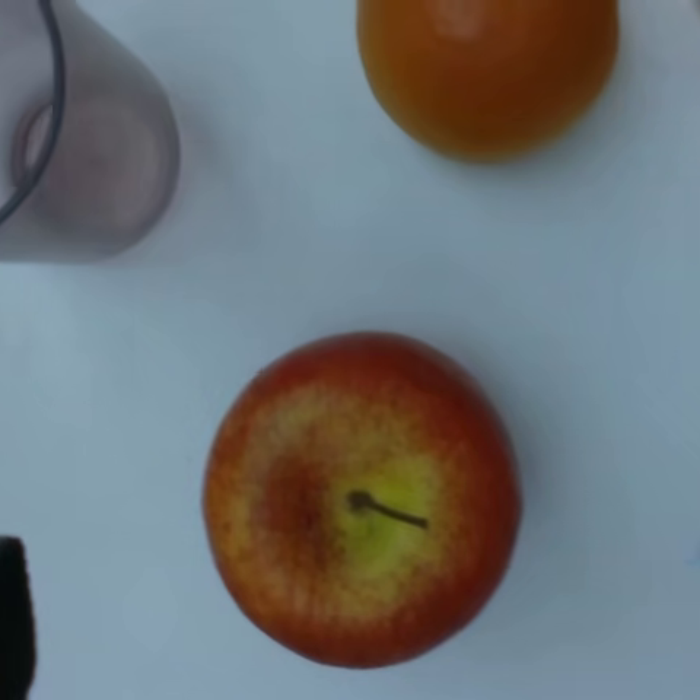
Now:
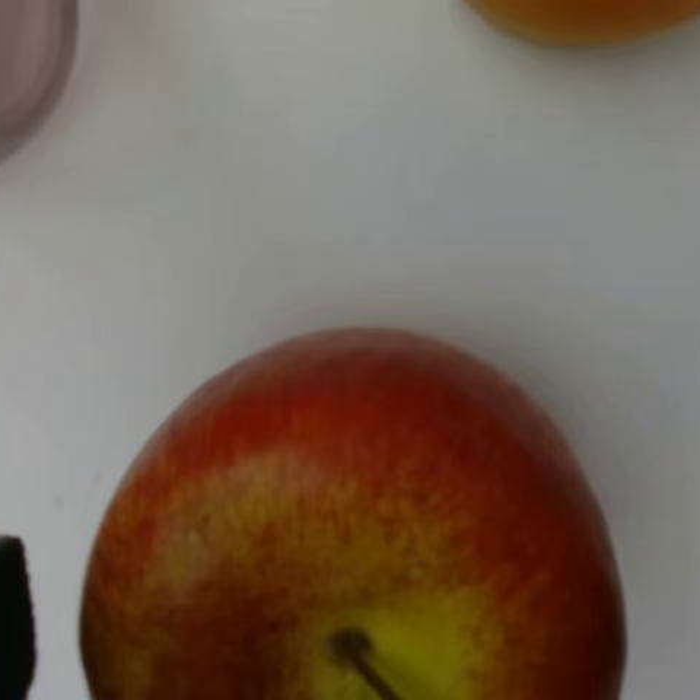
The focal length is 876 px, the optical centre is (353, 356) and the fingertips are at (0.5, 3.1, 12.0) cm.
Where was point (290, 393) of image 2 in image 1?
[319, 356]
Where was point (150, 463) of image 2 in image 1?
[242, 399]
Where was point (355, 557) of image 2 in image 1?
[360, 440]
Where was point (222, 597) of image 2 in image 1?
[287, 465]
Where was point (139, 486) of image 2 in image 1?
[237, 411]
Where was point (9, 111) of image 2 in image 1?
[133, 217]
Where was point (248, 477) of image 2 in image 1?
[300, 396]
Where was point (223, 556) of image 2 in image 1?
[288, 441]
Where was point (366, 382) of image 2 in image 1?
[361, 349]
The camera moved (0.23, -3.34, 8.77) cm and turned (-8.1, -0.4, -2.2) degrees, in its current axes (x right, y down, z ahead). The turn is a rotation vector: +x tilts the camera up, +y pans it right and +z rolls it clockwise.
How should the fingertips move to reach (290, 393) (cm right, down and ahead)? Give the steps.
Same point in image 1: (319, 356)
Lens distortion: small
Corrected for the turn = (319, 356) rotated by (8.1, 0.4, 2.2) degrees = (327, 230)
Shift in y = 230 − 393 = -163 px
Pixels from centre = 230 − 356 = -126 px
Depth = (focal length × move down − pixels from centre × move ahead) ÷ shift = (876 × (-3.34) − (-126) × 8.77) ÷ (-163) = (-2925.84 − (-1105.02)) ÷ (-163) = -1820.82 ÷ (-163) = 11.2 cm
Right of the camera = (x − centre x) × depth ÷ focal length = (290 − 353) × 11.2 ÷ 876 = -0.8 cm
Down from the camera = (y − centre y) × depth ÷ focal length = (393 − 356) × 11.2 ÷ 876 = 0.5 cm
Offset = (right, down, depth) − fingertips = (-0.8, 0.5, 11.2) − (0.5, 3.1, 12.0) = (-1.3, -2.6, -0.8) cm
Between the fingers? no
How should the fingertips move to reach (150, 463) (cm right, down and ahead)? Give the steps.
Same point in image 1: (242, 399)
Lens distortion: small
Corrected for the turn = (242, 399) rotated by (8.1, 0.4, 2.2) degrees = (249, 271)
Shift in y = 271 − 463 = -192 px
Pixels from centre = 271 − 356 = -85 px
Depth = (focal length × move down − pixels from centre × move ahead) ÷ shift = (876 × (-3.34) − (-85) × 8.77) ÷ (-192) = (-2925.84 − (-745.45)) ÷ (-192) = -2180.39 ÷ (-192) = 11.4 cm
Right of the camera = (x − centre x) × depth ÷ focal length = (150 − 353) × 11.4 ÷ 876 = -2.6 cm
Down from the camera = (y − centre y) × depth ÷ focal length = (463 − 356) × 11.4 ÷ 876 = 1.4 cm
Offset = (right, down, depth) − fingertips = (-2.6, 1.4, 11.4) − (0.5, 3.1, 12.0) = (-3.1, -1.7, -0.6) cm
Between the fingers? maybe
